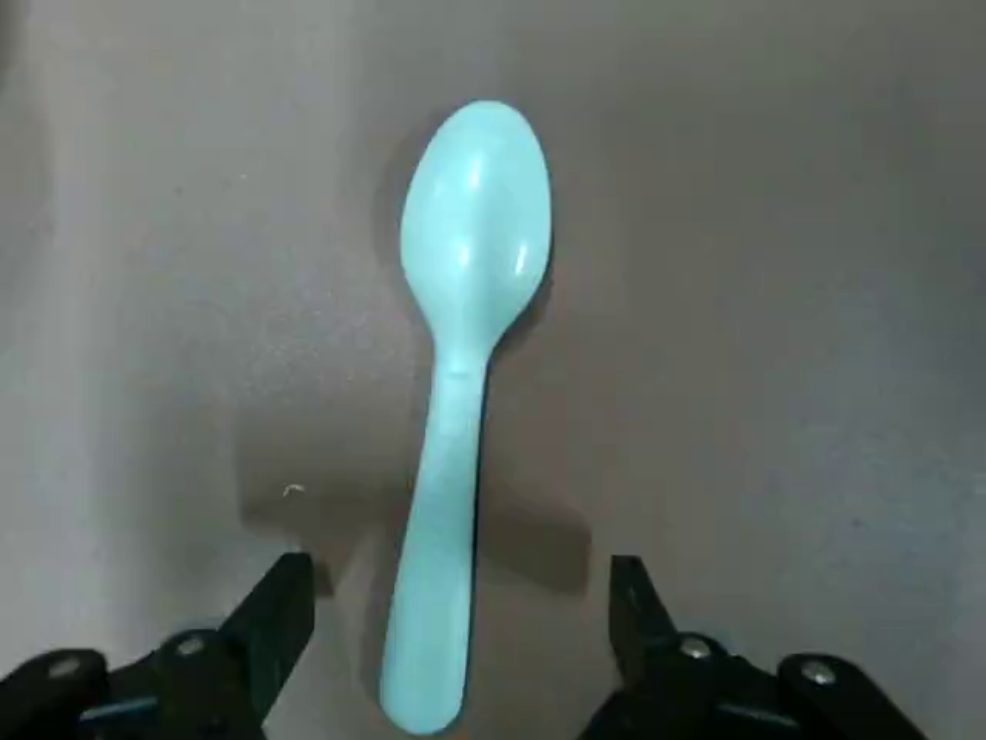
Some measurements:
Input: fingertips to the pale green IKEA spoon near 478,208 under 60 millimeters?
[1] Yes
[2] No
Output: 2
